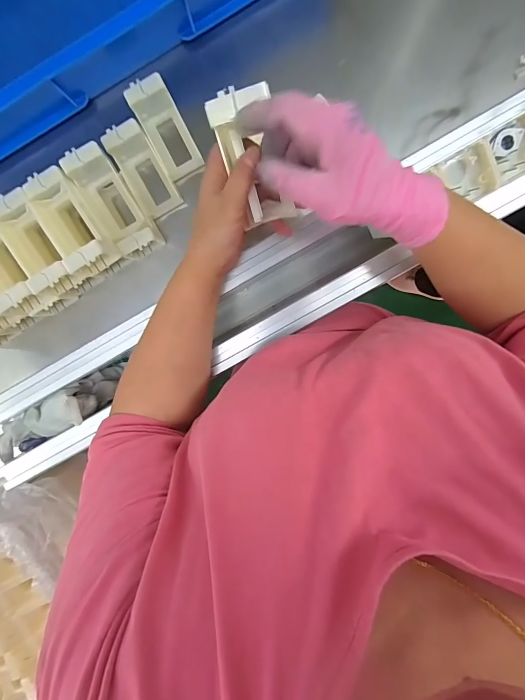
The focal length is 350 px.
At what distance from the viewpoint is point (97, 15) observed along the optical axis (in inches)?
17.73

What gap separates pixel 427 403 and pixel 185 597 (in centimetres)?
17.4

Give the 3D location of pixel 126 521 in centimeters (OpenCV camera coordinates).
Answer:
(-8.7, 11.0, 22.8)

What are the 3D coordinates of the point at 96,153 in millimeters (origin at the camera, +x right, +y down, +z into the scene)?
(-198, -235, 418)

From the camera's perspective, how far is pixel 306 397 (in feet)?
0.842

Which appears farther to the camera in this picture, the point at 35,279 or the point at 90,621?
the point at 35,279

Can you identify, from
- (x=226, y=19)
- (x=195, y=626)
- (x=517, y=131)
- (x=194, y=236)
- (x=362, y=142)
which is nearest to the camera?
(x=195, y=626)

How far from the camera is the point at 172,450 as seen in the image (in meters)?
0.292

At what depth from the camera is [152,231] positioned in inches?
17.79

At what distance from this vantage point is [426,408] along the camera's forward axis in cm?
21.8

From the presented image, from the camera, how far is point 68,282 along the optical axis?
1.453ft

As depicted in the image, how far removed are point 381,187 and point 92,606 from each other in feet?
1.021

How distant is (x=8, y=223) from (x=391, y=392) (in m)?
0.480

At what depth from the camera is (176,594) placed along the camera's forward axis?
18.1cm

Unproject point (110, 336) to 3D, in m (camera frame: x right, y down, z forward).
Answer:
(-0.169, -0.016, 0.391)

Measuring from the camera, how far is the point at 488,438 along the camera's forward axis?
19.2 cm

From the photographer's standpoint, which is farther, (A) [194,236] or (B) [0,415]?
(B) [0,415]

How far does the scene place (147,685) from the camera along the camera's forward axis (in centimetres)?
15.3

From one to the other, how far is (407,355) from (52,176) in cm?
44.4

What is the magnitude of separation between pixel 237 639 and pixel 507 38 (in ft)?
2.469

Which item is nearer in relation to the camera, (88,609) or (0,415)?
(88,609)

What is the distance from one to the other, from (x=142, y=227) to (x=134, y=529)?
0.363 meters

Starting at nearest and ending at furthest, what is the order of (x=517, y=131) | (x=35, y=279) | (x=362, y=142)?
(x=362, y=142)
(x=517, y=131)
(x=35, y=279)
